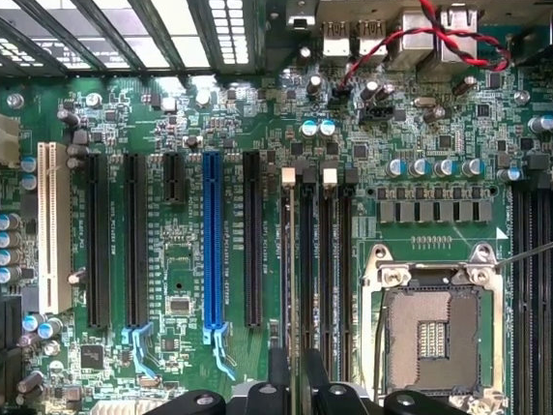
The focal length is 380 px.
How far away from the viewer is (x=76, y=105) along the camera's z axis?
0.200 m

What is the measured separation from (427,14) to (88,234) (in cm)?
17.7

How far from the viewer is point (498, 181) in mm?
207

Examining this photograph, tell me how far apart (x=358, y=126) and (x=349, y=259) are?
7.1 centimetres

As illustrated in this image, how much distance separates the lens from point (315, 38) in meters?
0.199

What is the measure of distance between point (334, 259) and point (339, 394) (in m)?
0.104

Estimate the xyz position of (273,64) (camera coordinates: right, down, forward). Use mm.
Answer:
(-2, -76, 205)

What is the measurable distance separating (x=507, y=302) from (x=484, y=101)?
0.109 meters

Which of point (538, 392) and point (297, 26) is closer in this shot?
point (297, 26)

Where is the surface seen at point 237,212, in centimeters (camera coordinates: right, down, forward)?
(-2.1, 0.3, 20.2)

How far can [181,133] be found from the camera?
7.98 inches

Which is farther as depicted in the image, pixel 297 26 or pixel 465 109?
pixel 465 109

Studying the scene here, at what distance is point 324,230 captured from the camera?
202 millimetres

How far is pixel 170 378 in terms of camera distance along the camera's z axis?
19.9cm

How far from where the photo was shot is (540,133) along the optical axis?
0.209 m

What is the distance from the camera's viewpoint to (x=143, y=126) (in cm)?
20.2

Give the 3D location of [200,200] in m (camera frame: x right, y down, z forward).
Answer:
(-0.040, -0.004, 0.202)

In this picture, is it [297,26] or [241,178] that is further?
[241,178]

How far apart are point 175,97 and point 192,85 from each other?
1.1cm

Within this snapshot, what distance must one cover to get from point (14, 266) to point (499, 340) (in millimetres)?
262

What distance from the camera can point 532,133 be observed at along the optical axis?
0.684 feet
